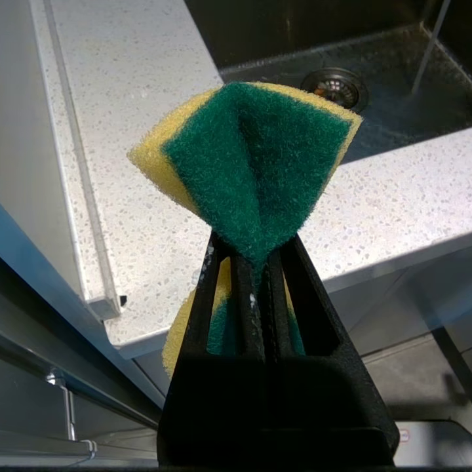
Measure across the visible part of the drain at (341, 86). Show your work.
True span ≈ 11.1 cm
Edges: (309, 73), (367, 97)
Span in the image = √((367 − 309)² + (97 − 73)²) = 63 px
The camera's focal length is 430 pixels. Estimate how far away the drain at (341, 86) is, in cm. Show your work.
Depth = focal length × true span / span in the image = 430 × 11.1 / 63 = 75.8 cm
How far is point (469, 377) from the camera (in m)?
1.030
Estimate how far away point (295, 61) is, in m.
0.781
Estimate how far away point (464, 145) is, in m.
0.397
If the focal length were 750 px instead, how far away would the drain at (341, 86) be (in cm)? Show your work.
Depth = focal length × true span / span in the image = 750 × 11.1 / 63 = 132.1 cm
